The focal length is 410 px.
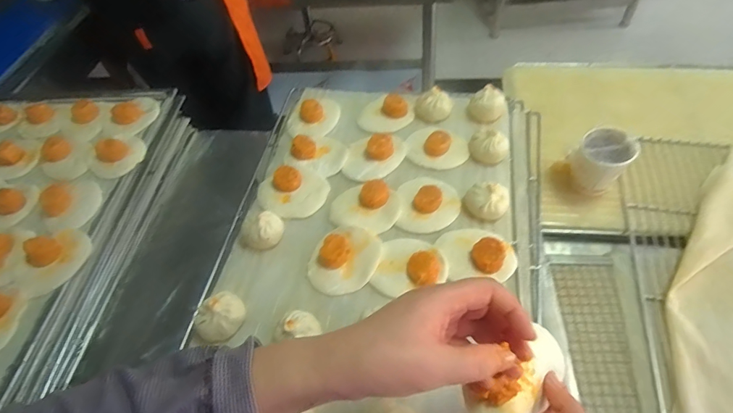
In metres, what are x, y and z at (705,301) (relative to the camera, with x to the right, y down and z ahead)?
(0.421, 0.117, 0.512)

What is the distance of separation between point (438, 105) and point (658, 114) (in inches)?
15.83

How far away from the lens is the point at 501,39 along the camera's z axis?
92.40 inches

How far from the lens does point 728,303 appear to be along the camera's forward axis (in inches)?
20.14

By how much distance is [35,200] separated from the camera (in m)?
0.661

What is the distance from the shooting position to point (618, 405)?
1.540 ft

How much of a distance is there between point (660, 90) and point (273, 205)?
0.727 metres

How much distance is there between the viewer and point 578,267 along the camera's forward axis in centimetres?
57.4

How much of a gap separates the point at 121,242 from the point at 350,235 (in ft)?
1.245

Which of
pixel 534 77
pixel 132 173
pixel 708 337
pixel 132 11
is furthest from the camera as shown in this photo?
pixel 132 11

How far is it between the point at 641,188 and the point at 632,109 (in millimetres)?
190

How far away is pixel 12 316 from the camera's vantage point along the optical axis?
53.9 centimetres

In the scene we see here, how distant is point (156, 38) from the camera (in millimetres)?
1074

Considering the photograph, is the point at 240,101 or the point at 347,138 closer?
the point at 347,138

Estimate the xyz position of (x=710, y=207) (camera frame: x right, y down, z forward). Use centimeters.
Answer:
(49.3, 0.2, 59.2)

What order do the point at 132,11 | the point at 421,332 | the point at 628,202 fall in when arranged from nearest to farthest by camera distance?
the point at 421,332
the point at 628,202
the point at 132,11

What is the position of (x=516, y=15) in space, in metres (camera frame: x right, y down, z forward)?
(0.824, -1.046, 2.261)

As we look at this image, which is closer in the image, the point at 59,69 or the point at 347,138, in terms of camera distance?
the point at 347,138

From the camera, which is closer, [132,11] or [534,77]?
[534,77]

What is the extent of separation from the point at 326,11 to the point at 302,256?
2.098 m

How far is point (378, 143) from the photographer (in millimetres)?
630

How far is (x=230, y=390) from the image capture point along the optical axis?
259 mm

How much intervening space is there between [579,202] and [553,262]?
121mm
